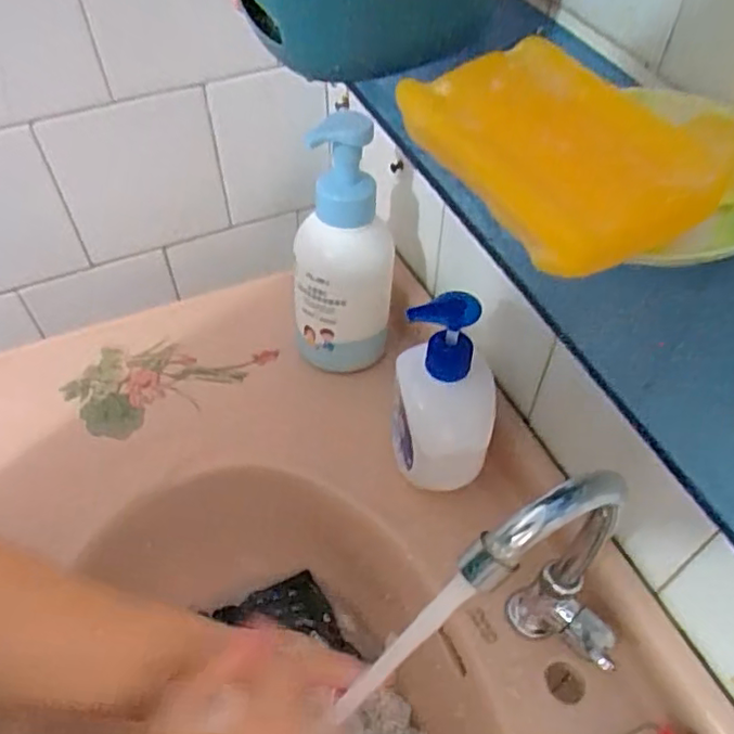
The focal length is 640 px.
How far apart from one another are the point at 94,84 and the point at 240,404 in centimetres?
28.9

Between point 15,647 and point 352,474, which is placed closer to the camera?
point 15,647

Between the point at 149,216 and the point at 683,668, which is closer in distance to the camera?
the point at 683,668

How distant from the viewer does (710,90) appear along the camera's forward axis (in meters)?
0.283

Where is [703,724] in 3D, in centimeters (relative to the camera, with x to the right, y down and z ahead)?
(20.6, 21.9, 36.7)

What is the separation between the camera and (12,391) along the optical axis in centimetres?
54.1

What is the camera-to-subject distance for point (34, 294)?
2.154 feet

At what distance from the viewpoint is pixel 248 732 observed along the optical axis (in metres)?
0.280

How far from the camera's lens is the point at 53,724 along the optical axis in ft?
1.165

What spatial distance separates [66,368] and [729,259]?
52.1 centimetres

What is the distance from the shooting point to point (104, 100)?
581 millimetres

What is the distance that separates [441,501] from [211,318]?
0.932ft

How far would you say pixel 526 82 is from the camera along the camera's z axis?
0.849 ft

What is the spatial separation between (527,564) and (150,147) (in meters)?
0.498

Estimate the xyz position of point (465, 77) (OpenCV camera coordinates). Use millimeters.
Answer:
(37, -106, 261)

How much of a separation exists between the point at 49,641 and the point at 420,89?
0.300m

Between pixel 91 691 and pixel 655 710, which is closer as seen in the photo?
pixel 91 691

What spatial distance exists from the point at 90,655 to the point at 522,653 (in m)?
0.273

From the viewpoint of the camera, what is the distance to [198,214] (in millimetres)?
689

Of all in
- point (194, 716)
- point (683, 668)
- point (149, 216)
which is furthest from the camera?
point (149, 216)

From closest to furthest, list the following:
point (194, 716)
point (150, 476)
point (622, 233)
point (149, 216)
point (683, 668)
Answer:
point (622, 233) < point (194, 716) < point (683, 668) < point (150, 476) < point (149, 216)

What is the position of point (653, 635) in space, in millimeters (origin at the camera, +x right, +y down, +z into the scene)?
(185, 175, 396)

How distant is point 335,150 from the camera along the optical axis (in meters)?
0.478
